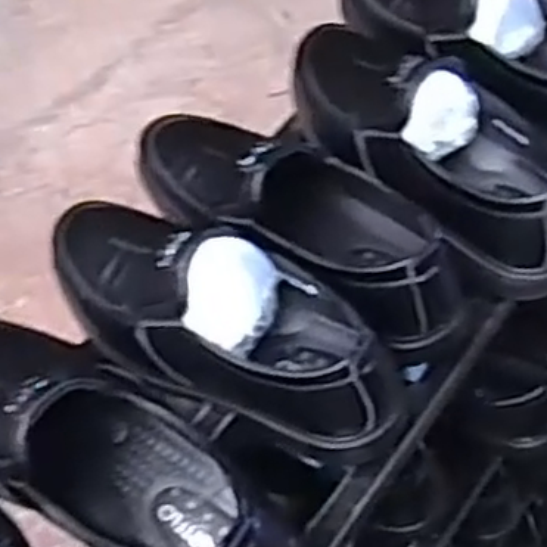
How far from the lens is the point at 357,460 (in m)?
0.586

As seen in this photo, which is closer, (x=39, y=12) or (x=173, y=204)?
(x=173, y=204)

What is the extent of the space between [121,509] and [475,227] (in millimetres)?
278

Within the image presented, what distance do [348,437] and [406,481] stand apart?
0.184 meters

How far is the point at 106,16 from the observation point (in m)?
2.698

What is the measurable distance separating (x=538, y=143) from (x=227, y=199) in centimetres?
20.7

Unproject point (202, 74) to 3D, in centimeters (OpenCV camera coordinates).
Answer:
(-16.4, -47.4, 246.7)

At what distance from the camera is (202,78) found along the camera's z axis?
8.069 feet

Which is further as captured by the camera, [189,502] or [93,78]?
[93,78]

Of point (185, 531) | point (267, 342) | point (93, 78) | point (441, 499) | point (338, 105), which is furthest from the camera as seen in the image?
point (93, 78)

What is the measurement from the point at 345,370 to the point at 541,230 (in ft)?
0.519

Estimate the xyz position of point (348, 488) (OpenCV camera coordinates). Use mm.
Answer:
(45, 130, 590)

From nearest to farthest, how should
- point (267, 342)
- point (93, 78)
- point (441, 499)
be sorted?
point (267, 342) < point (441, 499) < point (93, 78)

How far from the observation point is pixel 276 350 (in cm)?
61.9

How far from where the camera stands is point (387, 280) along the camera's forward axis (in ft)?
1.946

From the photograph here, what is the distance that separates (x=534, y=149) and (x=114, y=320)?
0.966 feet

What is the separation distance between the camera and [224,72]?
244.7 cm

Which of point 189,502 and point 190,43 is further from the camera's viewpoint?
point 190,43

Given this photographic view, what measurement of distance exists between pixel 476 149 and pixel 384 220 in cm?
8.5

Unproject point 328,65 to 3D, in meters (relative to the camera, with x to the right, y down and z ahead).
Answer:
(0.039, -0.146, 0.714)

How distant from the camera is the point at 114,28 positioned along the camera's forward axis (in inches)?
104.87

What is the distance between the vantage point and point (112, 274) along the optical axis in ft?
2.110

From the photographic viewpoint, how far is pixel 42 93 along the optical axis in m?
2.506
